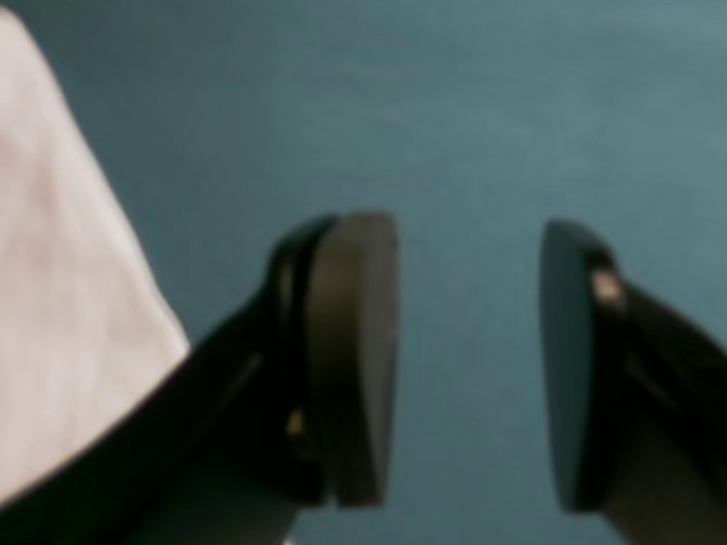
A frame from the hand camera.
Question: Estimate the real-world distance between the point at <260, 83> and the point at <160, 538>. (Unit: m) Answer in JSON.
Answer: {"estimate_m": 0.187}

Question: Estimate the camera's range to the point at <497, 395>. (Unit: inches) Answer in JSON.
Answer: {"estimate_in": 7.8}

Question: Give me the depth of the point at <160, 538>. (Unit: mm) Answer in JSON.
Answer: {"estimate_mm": 64}

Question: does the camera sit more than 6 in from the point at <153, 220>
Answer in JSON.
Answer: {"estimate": true}

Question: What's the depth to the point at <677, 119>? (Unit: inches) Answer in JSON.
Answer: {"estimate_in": 9.3}

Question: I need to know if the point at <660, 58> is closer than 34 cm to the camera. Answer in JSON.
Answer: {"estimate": true}

